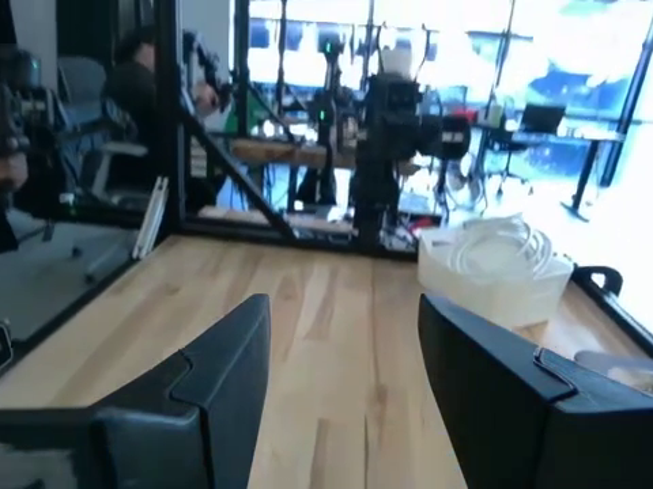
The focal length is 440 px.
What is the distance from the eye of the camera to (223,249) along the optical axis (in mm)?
762

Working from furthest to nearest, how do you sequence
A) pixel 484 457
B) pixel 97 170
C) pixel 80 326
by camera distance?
pixel 97 170 → pixel 80 326 → pixel 484 457

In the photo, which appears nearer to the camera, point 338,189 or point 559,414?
point 559,414

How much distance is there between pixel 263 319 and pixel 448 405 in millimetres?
46

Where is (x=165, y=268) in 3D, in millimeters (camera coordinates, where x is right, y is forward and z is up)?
(-248, 678, -37)

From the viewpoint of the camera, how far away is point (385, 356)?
52.6cm

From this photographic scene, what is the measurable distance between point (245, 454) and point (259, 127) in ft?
6.359

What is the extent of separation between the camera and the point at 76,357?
0.466m

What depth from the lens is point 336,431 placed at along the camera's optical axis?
1.342 ft

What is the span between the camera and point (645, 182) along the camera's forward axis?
3.872 m

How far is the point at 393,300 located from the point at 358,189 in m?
0.212

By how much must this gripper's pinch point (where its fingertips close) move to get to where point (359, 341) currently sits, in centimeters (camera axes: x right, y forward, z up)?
(3.3, 43.8, -10.0)

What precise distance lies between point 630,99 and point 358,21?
2323 mm

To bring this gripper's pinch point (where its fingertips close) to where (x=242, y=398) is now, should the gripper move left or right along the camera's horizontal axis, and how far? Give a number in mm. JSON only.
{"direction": "left", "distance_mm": 22}

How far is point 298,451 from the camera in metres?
0.383

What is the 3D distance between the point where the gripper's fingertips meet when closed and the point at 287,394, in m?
0.369

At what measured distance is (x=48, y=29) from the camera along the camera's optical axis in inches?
107.21

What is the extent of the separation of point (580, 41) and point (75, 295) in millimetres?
4207

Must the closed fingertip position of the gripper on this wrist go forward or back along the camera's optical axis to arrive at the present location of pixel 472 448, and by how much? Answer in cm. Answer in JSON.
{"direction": "back", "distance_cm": 2.2}

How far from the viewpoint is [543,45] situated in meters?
3.644

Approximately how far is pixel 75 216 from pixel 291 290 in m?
0.480

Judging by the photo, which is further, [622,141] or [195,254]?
[622,141]

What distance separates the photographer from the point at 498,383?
7.8cm

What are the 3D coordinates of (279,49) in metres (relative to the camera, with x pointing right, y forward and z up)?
(-0.380, 3.568, 1.572)

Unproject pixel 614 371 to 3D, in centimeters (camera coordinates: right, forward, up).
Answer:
(26.1, 40.9, -11.6)

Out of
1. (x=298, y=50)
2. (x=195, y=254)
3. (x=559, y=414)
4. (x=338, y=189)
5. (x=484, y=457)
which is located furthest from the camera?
(x=298, y=50)
